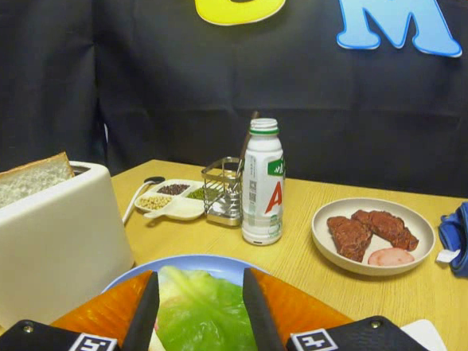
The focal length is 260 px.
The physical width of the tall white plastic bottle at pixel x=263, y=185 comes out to 5.9 cm.
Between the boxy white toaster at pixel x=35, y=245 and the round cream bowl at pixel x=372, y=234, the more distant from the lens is the round cream bowl.
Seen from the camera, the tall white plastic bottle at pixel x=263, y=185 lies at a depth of 34.7 cm.
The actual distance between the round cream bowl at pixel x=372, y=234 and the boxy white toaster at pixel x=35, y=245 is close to 44.2 cm.
